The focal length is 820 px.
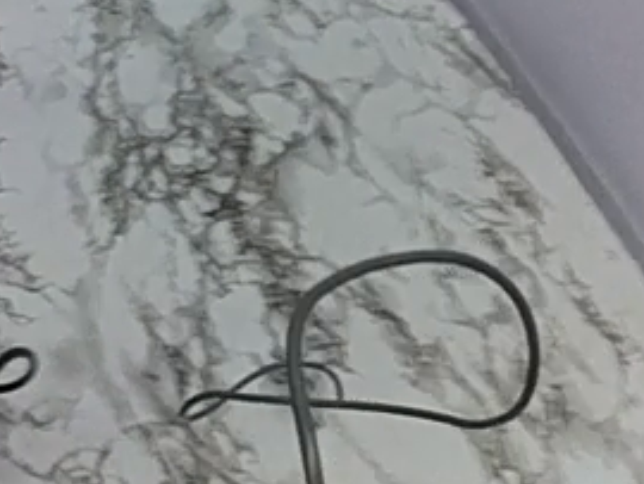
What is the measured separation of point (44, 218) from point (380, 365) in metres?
0.268

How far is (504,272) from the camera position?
64.2 cm

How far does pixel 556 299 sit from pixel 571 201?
11.0 centimetres

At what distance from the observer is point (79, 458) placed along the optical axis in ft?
1.620

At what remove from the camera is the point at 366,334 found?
591 mm

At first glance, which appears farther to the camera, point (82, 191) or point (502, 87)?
point (502, 87)

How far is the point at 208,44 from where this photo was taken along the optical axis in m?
0.738

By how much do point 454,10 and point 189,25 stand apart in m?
0.287

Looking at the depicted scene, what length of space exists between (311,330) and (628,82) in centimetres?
35.2

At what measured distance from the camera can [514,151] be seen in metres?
0.731

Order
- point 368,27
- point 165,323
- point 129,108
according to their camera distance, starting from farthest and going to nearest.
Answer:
point 368,27 → point 129,108 → point 165,323

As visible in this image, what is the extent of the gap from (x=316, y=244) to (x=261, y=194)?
2.39 inches

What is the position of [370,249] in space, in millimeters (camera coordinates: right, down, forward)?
(38, 6, 636)

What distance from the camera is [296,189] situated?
0.656m

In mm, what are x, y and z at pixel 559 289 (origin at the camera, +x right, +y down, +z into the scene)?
(191, 41, 648)

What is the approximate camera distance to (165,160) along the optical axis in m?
0.648

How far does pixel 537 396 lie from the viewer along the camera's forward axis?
585 mm

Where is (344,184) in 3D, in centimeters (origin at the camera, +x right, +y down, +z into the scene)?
(1.8, -4.7, 67.0)

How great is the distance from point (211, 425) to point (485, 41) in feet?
1.644

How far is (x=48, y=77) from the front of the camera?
67.5 cm

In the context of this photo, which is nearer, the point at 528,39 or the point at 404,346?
the point at 404,346

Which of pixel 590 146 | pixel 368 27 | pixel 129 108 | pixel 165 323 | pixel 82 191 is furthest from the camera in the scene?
pixel 368 27

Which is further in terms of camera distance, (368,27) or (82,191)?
(368,27)
